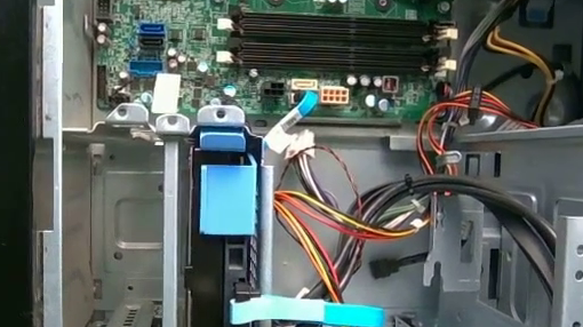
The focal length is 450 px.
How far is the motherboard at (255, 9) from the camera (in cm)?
30.7
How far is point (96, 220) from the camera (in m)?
0.318
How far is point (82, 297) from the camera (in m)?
0.282
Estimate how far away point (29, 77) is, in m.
0.147
